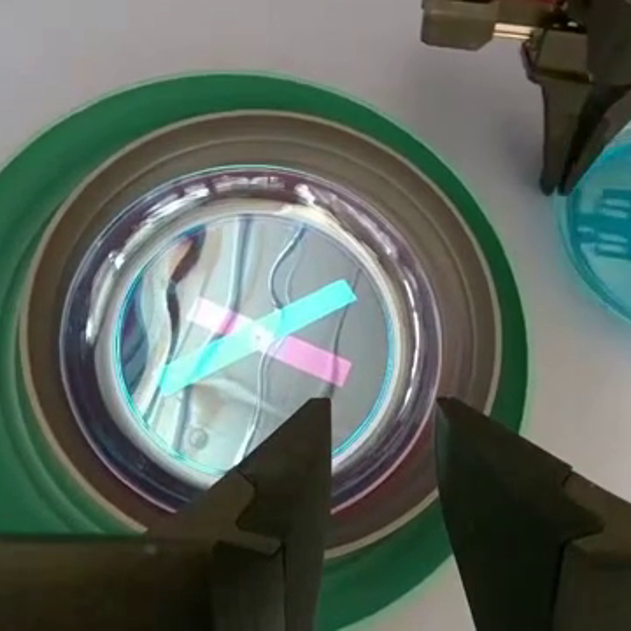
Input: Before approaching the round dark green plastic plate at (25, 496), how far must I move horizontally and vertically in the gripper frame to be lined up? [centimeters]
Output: Left by 12.1 cm and down by 7.6 cm
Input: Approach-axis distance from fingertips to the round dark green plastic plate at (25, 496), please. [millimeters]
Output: 75 mm
